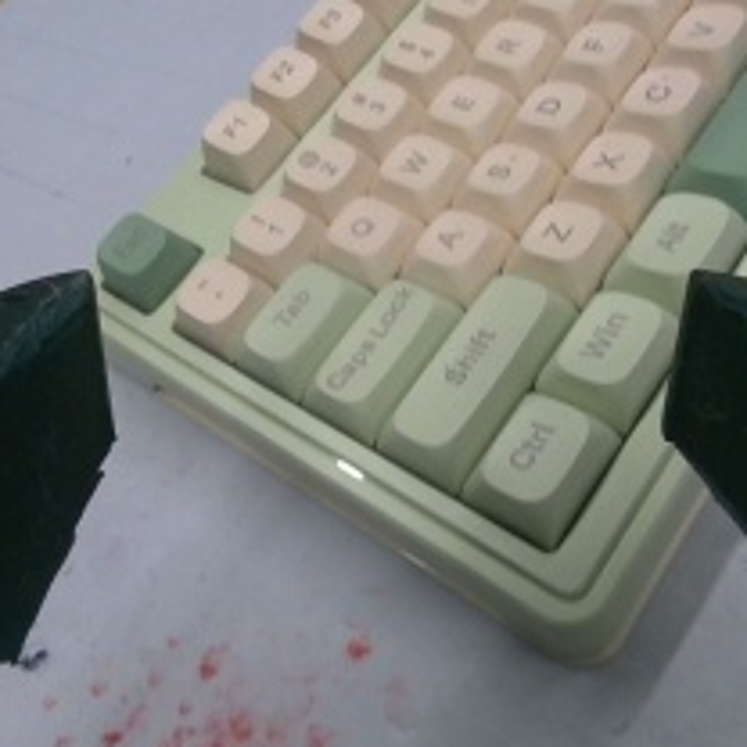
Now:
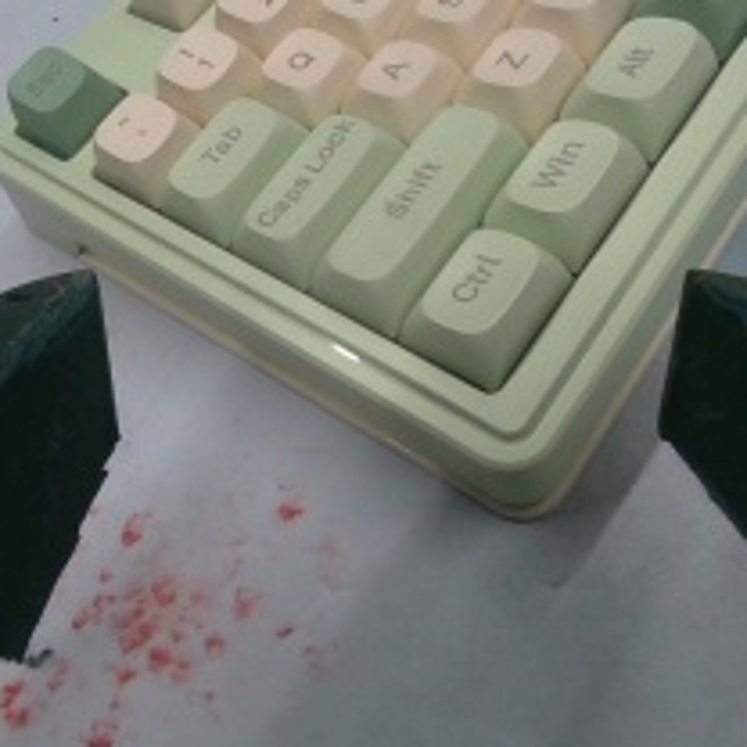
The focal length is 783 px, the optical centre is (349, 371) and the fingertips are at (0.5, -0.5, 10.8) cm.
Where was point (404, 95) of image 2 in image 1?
[458, 263]
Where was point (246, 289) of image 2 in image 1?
[314, 442]
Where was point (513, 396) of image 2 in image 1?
[570, 557]
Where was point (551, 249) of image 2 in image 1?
[601, 417]
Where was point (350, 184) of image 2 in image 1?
[412, 349]
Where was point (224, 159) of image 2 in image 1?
[295, 322]
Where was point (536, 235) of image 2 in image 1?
[586, 403]
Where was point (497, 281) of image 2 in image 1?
[551, 449]
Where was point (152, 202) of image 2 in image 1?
[228, 357]
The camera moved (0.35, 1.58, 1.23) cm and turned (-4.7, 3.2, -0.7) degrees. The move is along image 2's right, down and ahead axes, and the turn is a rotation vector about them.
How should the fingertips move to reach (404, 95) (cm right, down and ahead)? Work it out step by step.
In image 1: (458, 263)
Lens distortion: small
Corrected for the turn = (458, 263) rotated by (4.7, -3.2, 0.7) degrees = (417, 199)
Parallax in y = 199 − 95 = 104 px
Pixels from centre = 199 − 371 = -172 px
Depth = (focal length × move down − pixels from centre × move ahead) / parallax = (783 × 1.58 − (-172) × 1.23) / 104 = (1237.14 − (-211.56)) / 104 = 1448.7 / 104 = 13.9 cm
Right of the camera = (x − centre x) × depth / focal length = (404 − 349) × 13.9 / 783 = 1.0 cm
Down from the camera = (y − centre y) × depth / focal length = (95 − 371) × 13.9 / 783 = -4.9 cm
Offset = (right, down, depth) − fingertips = (1.0, -4.9, 13.9) − (0.5, -0.5, 10.8) = (0.5, -4.4, 3.1) cm
Would closing now pinch that exact spot? no
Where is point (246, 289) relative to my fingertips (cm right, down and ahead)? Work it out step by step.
In image 1: (314, 442)
Lens distortion: small
Corrected for the turn = (314, 442) rotated by (4.7, -3.2, 0.7) degrees = (270, 377)
Parallax in y = 377 − 289 = 88 px
Pixels from centre = 377 − 371 = 6 px
Depth = (focal length × move down − pixels from centre × move ahead) / parallax = (783 × 1.58 − 6 × 1.23) / 88 = (1237.14 − 7.38) / 88 = 1229.76 / 88 = 14.0 cm
Right of the camera = (x − centre x) × depth / focal length = (246 − 349) × 14.0 / 783 = -1.8 cm
Down from the camera = (y − centre y) × depth / focal length = (289 − 371) × 14.0 / 783 = -1.5 cm
Offset = (right, down, depth) − fingertips = (-1.8, -1.5, 14.0) − (0.5, -0.5, 10.8) = (-2.3, -1.0, 3.2) cm
Would closing now pinch that exact spot? no
